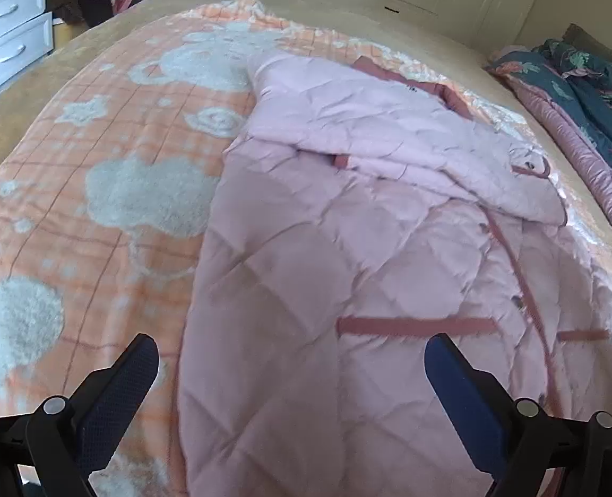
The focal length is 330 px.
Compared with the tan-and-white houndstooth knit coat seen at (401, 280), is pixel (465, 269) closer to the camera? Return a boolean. not in the image
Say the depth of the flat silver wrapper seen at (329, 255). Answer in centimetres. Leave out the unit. flat silver wrapper not found
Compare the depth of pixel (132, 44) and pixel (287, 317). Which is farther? pixel (132, 44)
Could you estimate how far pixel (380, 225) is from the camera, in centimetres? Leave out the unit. 26.6
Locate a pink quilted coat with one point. (343, 293)
